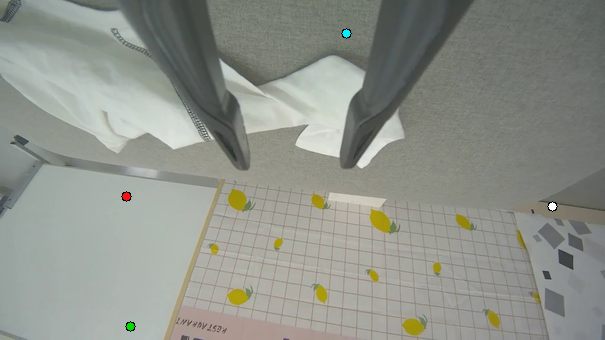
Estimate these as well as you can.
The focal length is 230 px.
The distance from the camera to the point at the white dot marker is 100.4 centimeters.
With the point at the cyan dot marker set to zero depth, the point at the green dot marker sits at 68.4 centimeters.
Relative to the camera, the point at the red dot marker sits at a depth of 116.1 centimeters.
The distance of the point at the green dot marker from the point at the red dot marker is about 60.7 centimeters.
